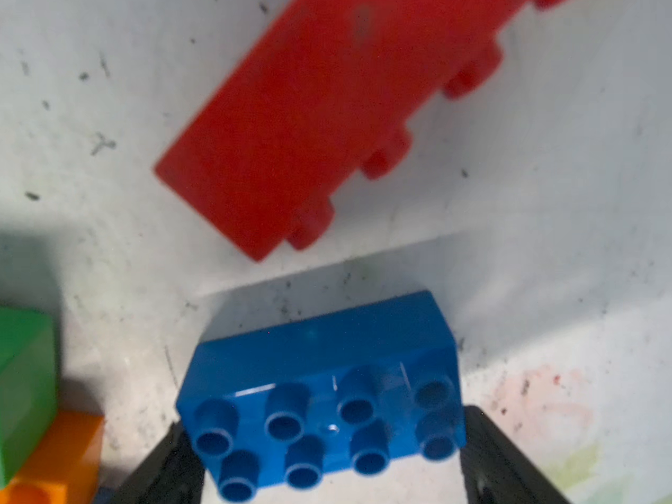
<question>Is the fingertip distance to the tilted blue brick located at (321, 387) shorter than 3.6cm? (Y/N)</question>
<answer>Y</answer>
